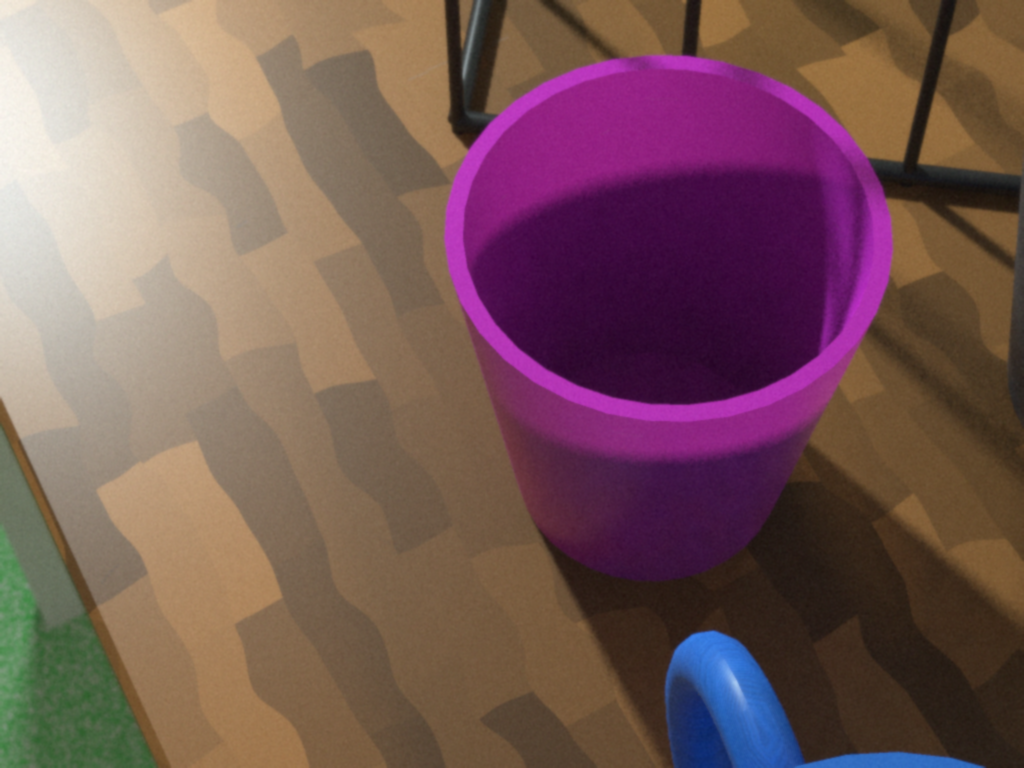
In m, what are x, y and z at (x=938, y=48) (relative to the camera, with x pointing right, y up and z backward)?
(0.082, 0.065, -0.423)

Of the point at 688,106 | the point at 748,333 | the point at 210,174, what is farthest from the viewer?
the point at 210,174

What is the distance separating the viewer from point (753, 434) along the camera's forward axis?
35.3 centimetres

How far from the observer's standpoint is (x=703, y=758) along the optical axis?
357mm

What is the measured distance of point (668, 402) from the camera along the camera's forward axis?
430mm

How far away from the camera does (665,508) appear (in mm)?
378

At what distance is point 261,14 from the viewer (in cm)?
48.8

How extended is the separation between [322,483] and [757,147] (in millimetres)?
108

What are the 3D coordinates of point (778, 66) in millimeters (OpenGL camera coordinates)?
(58, 69, -479)

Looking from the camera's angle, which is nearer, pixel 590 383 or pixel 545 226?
pixel 545 226

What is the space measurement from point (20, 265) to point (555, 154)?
0.13 m

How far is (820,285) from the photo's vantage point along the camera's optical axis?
1.273 ft

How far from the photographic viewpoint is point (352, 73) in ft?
1.57

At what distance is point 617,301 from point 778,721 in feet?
0.42

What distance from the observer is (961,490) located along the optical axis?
42.4cm

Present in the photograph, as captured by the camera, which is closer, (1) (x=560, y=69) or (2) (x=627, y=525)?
(2) (x=627, y=525)

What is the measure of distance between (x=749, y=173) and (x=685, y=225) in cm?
2.1
